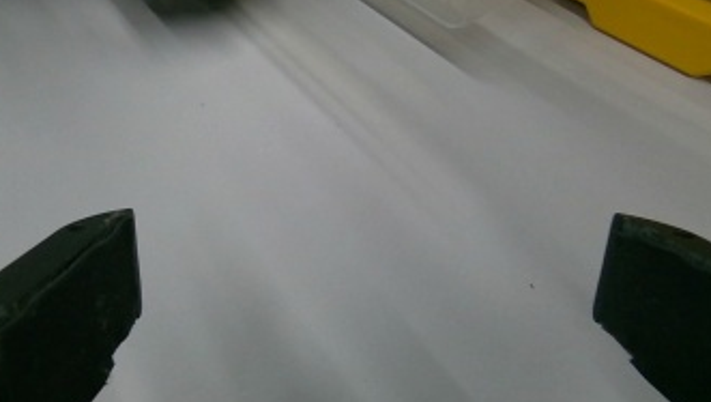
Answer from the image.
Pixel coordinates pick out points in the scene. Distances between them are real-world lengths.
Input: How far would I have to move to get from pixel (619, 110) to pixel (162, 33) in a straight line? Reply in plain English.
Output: Measured in 3D, the distance from pixel (619, 110) to pixel (162, 33) is 8.6in.
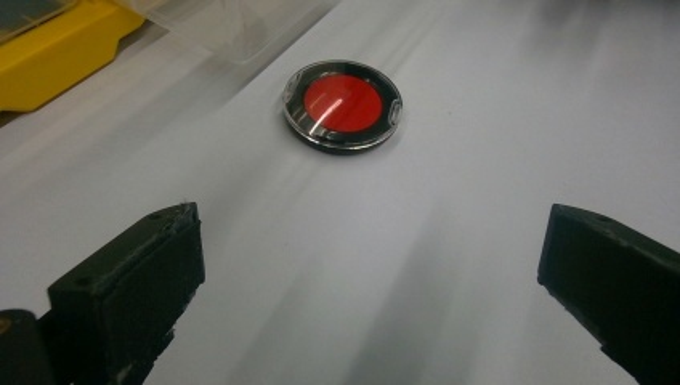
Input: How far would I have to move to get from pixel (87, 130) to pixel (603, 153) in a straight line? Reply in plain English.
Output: Measured in 3D, the distance from pixel (87, 130) to pixel (603, 153) is 10.6in.
